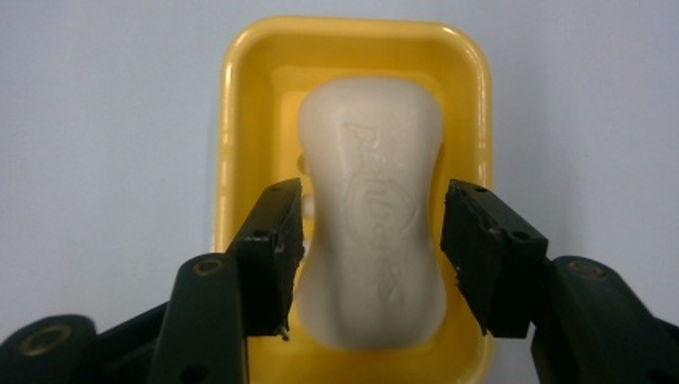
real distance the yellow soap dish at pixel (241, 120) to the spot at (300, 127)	3.0 cm
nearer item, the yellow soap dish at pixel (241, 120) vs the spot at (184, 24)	The yellow soap dish at pixel (241, 120)
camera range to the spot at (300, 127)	10.3 cm
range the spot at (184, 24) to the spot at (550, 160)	17.4 cm
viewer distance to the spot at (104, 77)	14.9 cm
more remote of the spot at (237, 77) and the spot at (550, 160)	The spot at (550, 160)
